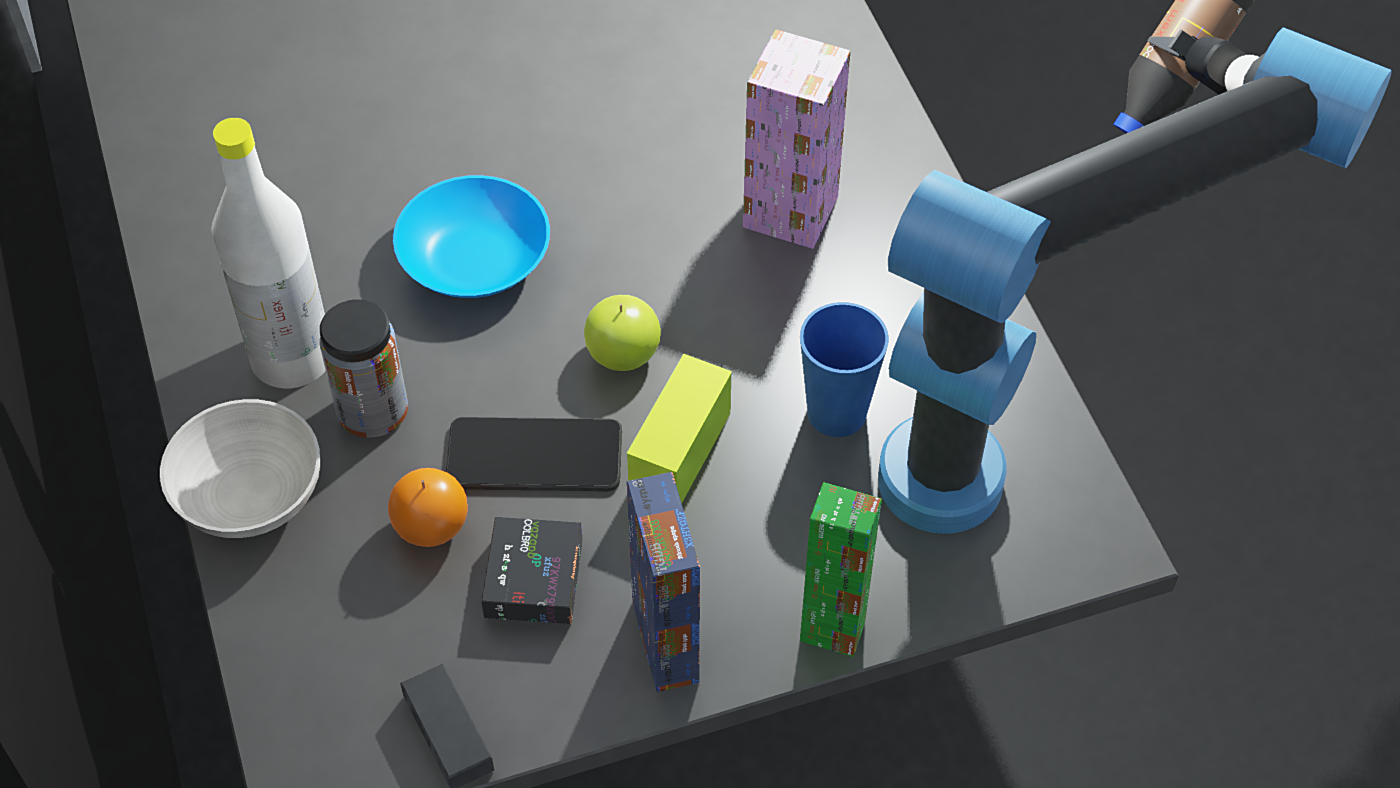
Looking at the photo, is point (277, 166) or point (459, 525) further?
point (277, 166)

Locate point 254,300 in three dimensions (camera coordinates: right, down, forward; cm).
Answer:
(-38.4, -8.0, 178.3)

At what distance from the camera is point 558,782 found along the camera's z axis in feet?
7.940

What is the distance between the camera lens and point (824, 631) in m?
1.709

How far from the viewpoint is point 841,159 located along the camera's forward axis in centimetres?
205.1

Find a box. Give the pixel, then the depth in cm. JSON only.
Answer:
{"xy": [794, 137], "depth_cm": 186.9}

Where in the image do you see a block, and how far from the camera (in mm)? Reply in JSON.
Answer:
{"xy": [682, 424], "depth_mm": 1787}

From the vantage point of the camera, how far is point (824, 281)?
196.1 centimetres

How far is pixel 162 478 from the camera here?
1774mm

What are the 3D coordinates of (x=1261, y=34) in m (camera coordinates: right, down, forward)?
(0.850, -0.544, 3.136)

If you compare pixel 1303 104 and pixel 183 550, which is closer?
pixel 1303 104

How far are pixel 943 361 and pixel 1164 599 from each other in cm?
105.0

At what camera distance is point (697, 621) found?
1.628 meters

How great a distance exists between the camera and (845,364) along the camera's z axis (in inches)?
73.14

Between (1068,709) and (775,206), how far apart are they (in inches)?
33.30

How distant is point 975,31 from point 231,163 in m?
1.706

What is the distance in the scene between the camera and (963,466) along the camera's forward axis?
175.3cm

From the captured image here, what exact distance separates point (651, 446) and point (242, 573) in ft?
1.203

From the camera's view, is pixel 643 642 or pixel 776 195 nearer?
pixel 643 642
